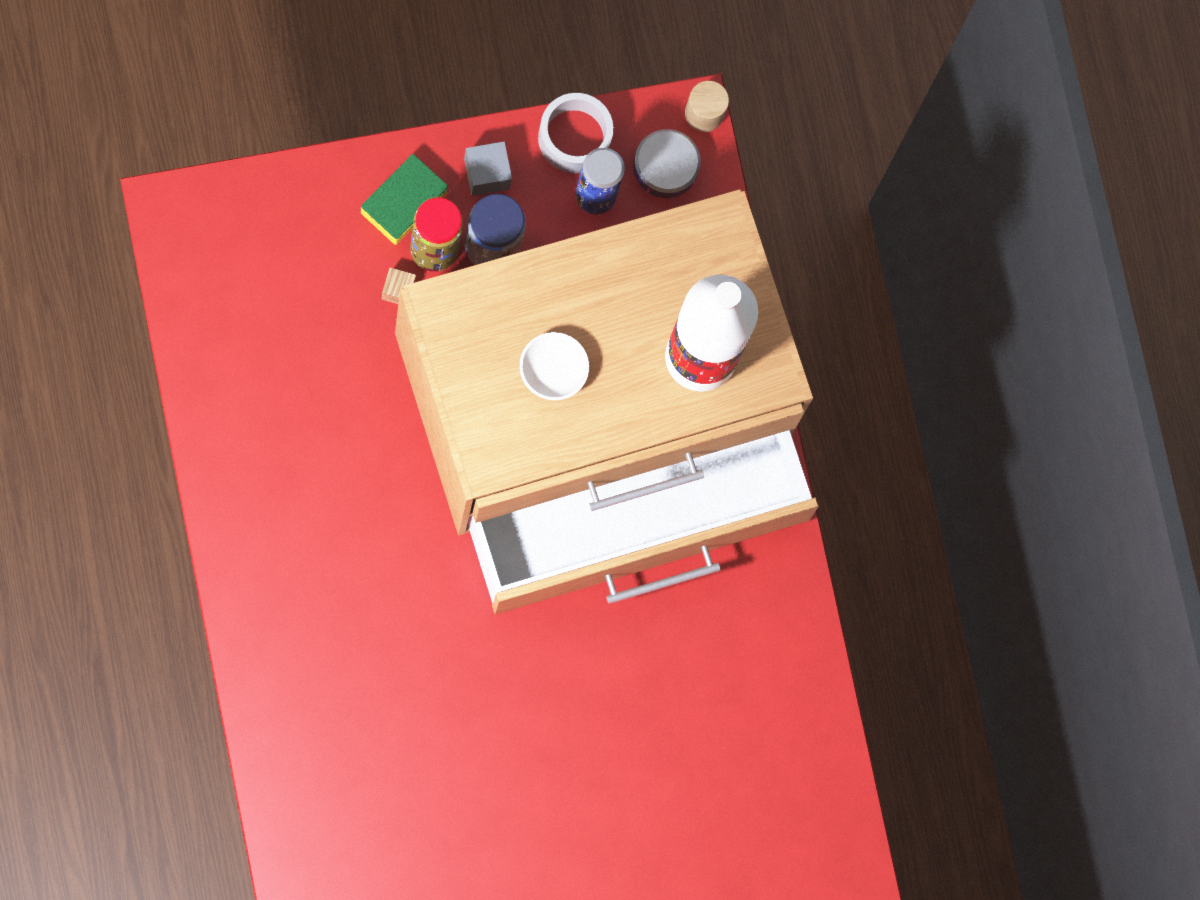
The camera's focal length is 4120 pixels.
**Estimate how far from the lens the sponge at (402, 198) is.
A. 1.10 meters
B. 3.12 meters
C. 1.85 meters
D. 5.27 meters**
D

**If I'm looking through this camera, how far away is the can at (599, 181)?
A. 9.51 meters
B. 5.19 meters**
B

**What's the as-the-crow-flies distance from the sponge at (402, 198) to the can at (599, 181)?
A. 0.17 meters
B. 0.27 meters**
B

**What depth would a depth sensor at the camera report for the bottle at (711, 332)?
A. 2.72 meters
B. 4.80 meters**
B

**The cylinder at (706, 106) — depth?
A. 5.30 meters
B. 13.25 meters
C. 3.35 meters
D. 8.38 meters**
A

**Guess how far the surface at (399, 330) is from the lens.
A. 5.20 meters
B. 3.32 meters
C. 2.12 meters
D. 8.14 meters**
A

